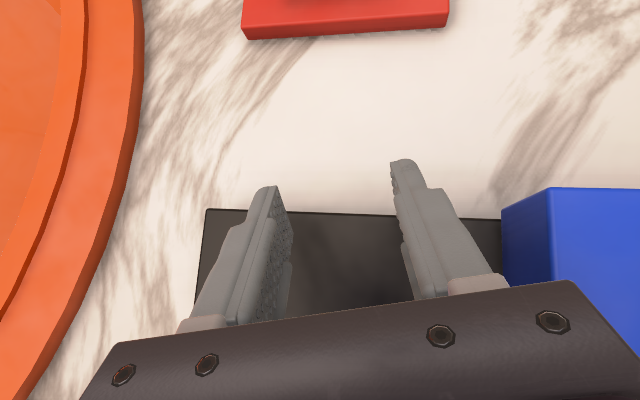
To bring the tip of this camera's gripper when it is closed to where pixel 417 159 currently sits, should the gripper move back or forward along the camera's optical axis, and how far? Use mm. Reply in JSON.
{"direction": "forward", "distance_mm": 55}

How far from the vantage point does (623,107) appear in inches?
7.58

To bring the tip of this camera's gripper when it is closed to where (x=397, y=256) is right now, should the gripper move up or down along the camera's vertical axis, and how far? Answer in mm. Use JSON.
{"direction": "down", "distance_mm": 29}

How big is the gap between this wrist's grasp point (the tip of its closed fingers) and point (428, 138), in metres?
0.091

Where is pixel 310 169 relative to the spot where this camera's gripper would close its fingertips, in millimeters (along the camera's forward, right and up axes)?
(67, -15, 20)

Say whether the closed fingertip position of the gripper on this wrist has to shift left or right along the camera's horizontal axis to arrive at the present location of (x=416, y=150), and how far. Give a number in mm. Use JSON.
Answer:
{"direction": "right", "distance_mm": 52}

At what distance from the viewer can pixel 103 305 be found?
0.229 metres

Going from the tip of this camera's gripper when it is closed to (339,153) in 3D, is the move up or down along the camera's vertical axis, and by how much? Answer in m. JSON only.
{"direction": "up", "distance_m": 0.030}

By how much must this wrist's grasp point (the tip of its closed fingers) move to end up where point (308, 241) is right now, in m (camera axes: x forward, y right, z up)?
(0.028, -0.015, -0.023)

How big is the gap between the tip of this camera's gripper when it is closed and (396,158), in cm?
7.5

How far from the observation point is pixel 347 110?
0.733 ft

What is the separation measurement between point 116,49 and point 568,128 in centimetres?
31.1

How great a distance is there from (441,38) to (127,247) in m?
0.257

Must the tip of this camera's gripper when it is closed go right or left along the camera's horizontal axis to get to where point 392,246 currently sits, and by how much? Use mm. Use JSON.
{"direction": "right", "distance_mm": 29}

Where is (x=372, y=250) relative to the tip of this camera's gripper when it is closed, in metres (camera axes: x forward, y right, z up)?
(0.021, 0.019, -0.026)

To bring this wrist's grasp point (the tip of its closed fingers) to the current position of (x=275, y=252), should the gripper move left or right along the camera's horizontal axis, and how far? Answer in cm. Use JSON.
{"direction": "left", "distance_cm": 2.5}

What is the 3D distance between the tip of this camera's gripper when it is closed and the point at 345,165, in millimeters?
67

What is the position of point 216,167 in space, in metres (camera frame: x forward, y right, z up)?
(0.233, -0.072, 0.023)

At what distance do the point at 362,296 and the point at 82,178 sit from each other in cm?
20.5

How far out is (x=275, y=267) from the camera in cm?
12.3
